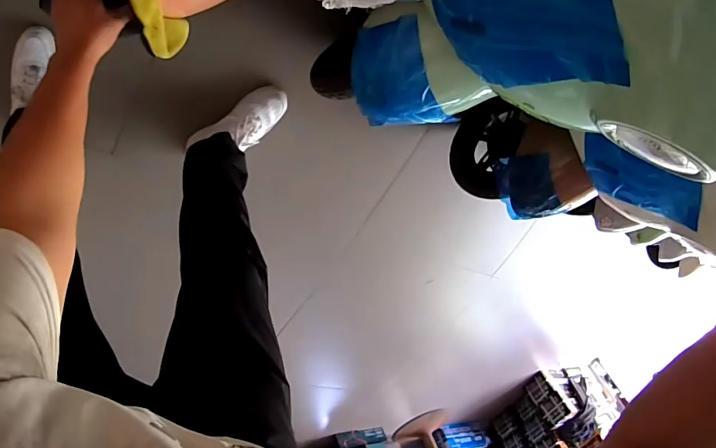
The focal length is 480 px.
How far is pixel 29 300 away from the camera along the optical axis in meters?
0.251

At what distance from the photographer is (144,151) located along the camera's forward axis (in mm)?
1168

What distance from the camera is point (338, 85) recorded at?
95.1cm

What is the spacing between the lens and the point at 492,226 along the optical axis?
1.984 m

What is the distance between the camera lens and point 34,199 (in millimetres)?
313

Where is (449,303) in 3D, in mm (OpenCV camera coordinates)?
(452, 386, 2260)

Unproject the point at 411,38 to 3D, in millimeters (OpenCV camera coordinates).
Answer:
(94, -293, 724)

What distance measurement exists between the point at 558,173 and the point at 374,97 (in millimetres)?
654

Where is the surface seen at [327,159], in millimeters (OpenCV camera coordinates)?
(-86, -184, 1346)

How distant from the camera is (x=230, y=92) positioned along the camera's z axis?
1128 millimetres

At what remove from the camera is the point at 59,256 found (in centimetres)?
32.3

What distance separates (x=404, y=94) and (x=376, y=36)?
108 millimetres

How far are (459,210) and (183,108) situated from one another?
1.069 m

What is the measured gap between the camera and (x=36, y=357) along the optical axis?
0.240 meters

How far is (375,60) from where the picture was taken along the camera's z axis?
2.521 ft
